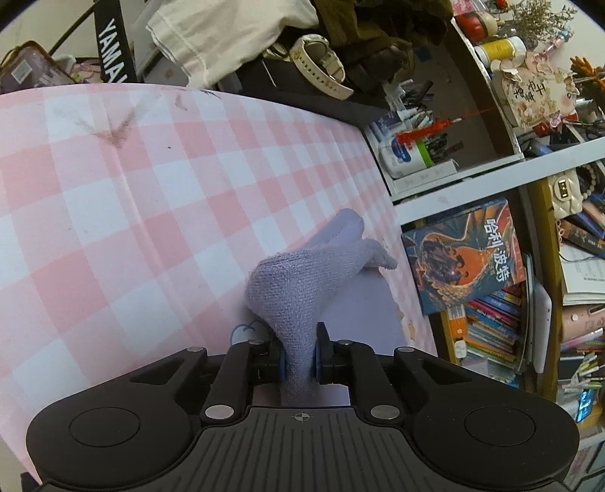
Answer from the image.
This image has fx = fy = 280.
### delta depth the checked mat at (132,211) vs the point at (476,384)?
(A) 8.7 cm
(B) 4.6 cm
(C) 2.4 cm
B

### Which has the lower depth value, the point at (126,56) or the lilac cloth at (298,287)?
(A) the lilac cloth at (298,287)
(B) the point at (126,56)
A

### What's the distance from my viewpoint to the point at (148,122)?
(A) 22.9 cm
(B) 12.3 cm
B

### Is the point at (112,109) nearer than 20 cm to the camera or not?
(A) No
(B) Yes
B

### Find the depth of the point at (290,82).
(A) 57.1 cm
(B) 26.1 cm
B

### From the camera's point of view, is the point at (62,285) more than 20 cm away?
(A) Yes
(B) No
B

